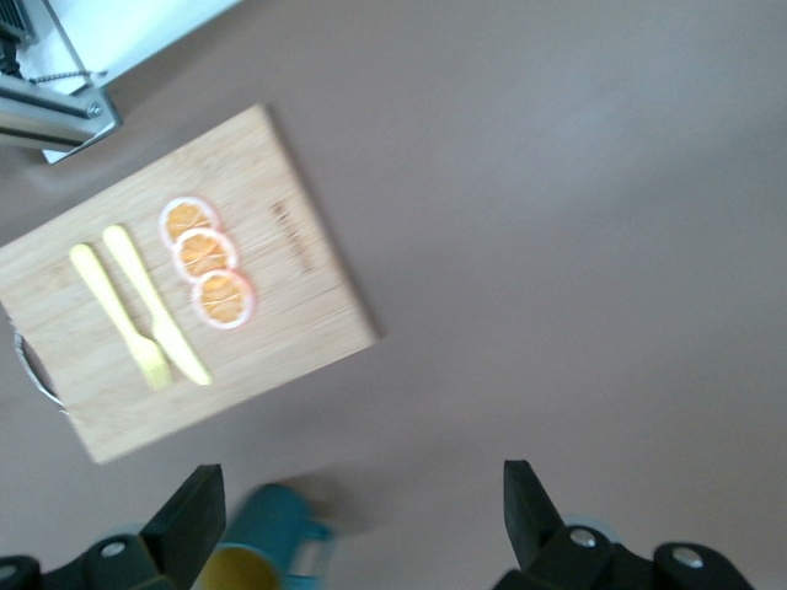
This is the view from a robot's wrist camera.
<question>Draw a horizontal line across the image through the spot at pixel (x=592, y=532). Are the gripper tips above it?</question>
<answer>Yes.</answer>
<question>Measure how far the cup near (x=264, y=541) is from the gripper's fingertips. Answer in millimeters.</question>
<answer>I'd put it at 308 millimeters.</answer>
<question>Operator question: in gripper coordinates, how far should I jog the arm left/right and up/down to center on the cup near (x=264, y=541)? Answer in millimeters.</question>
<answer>Go 101 millimeters left and 180 millimeters down.</answer>
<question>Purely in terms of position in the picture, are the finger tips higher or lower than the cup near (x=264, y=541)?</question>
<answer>The finger tips are higher in the picture.</answer>
